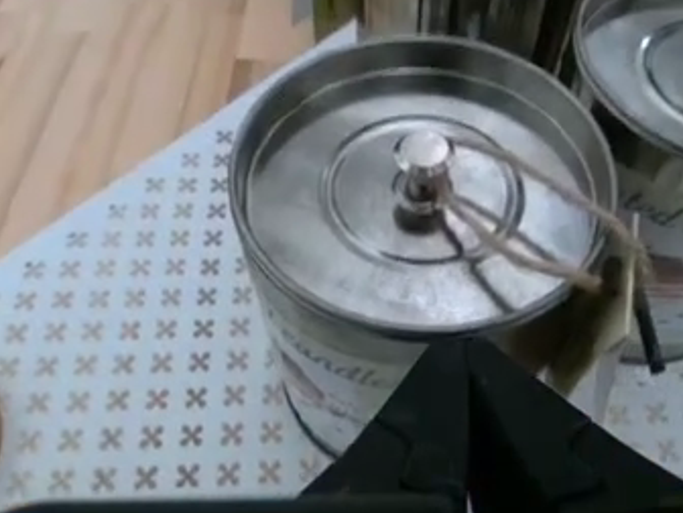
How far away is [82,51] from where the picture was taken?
1.617ft

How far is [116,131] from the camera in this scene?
447mm

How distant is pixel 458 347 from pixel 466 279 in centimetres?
2.2

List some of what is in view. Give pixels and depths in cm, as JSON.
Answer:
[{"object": "label", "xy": [356, 387], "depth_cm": 13.6}]

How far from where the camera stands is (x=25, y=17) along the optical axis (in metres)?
0.517

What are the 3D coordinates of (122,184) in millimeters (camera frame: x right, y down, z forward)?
(-78, -26, 245)

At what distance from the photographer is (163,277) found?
0.734 ft

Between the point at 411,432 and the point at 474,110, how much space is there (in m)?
0.089

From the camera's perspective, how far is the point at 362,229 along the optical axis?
0.411ft

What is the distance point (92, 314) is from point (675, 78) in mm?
182

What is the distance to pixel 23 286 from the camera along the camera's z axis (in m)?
0.223

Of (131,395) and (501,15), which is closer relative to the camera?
(501,15)

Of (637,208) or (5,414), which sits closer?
(637,208)

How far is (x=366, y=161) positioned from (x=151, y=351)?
11.0 cm

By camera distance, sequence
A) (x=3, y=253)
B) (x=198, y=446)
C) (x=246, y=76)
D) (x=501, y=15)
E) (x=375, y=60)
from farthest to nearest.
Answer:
1. (x=246, y=76)
2. (x=3, y=253)
3. (x=198, y=446)
4. (x=501, y=15)
5. (x=375, y=60)

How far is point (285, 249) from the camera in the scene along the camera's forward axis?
0.123 m

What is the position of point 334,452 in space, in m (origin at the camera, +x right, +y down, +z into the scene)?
(-0.002, 0.055, 0.184)

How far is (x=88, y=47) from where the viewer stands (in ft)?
1.622
